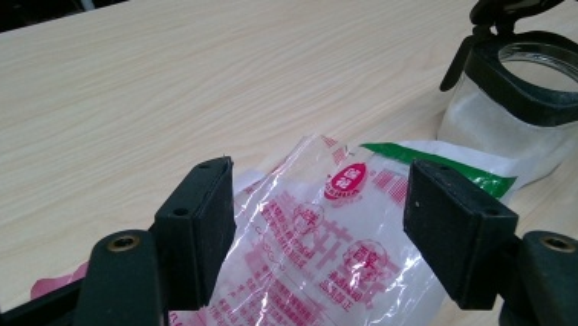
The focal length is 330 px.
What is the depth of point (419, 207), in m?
0.096
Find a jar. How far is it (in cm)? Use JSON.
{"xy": [528, 115], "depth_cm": 18.6}
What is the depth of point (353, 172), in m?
0.189
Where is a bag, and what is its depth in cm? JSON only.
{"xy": [320, 260], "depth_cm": 16.2}
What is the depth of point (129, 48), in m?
0.370
